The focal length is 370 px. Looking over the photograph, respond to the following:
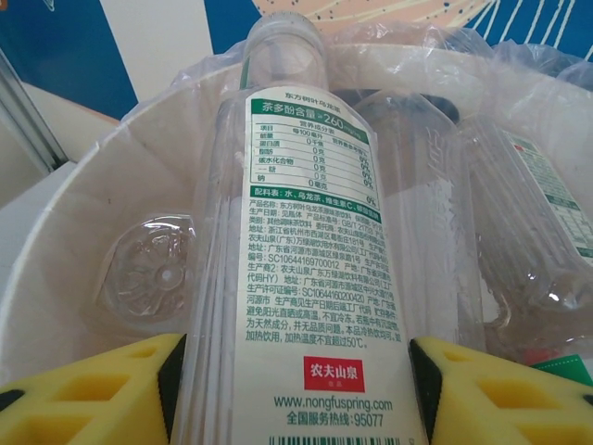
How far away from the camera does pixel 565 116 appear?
17.0 cm

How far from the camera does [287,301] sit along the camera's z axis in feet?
0.25

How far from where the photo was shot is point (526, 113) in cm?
17.8

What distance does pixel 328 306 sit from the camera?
0.08m

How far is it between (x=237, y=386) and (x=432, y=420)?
0.04 metres

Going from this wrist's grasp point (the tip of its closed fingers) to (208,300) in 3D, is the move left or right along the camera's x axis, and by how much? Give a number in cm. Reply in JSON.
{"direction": "left", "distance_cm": 2.0}

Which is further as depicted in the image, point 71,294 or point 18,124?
point 18,124

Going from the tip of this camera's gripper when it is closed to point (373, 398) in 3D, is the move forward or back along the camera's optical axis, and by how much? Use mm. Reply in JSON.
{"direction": "back", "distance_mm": 21}

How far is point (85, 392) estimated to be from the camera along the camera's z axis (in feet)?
0.23

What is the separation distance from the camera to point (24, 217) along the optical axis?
52.0cm

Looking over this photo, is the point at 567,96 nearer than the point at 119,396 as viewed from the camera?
No

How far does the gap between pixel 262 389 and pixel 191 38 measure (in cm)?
30.8

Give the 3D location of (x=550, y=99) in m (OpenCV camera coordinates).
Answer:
(0.122, -0.058, 0.171)

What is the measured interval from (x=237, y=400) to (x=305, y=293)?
25 millimetres

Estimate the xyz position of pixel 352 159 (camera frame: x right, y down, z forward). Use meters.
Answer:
(0.017, -0.018, 0.104)

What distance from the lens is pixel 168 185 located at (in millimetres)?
168

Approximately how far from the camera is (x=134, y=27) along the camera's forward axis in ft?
1.07

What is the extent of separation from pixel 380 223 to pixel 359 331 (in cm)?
3.3

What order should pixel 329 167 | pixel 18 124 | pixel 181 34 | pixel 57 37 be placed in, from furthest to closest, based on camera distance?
1. pixel 18 124
2. pixel 57 37
3. pixel 181 34
4. pixel 329 167

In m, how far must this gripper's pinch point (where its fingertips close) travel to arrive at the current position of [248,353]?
0.03

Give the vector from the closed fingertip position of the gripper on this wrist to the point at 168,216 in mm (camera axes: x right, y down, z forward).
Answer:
(-62, -37, 79)

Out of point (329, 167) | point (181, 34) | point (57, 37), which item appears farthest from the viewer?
point (57, 37)

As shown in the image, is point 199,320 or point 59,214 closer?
point 199,320

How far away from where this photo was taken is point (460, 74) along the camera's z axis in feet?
0.60

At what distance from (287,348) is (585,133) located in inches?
7.08

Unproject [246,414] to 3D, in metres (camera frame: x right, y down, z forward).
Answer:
(-0.009, 0.035, 0.065)
